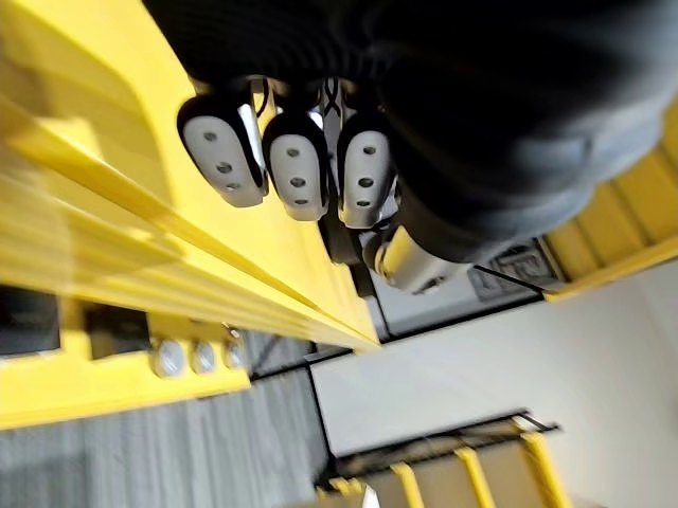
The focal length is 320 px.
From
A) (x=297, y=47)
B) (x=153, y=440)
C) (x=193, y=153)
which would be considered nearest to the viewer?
(x=297, y=47)

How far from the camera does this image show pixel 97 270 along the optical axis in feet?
0.415

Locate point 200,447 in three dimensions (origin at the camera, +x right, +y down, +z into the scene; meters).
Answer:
(-0.461, 0.572, 0.987)

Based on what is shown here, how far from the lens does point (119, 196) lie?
10.4 cm

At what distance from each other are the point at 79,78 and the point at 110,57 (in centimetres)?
2.4

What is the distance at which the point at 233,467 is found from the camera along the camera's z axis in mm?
1091

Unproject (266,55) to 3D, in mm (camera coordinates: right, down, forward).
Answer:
(-19, -46, 71)

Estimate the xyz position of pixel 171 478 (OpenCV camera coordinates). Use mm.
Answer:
(-481, 584, 857)

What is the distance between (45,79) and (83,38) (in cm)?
3.1

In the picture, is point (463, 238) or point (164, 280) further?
point (164, 280)

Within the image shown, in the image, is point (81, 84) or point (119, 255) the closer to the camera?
point (81, 84)

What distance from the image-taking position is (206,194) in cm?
14.7

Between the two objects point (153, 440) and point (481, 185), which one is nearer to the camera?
point (481, 185)

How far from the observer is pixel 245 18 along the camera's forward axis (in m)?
0.064

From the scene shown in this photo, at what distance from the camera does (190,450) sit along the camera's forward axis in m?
0.949

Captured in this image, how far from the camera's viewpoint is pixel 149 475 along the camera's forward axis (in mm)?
807

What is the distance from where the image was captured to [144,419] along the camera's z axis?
84.9cm

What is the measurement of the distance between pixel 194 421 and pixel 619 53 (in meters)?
1.212

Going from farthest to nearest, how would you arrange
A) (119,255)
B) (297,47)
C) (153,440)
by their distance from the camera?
(153,440) → (119,255) → (297,47)

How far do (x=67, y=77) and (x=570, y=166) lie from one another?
130mm

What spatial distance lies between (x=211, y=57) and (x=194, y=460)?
116.3 cm

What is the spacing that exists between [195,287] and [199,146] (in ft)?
0.305

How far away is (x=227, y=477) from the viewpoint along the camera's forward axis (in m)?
1.042
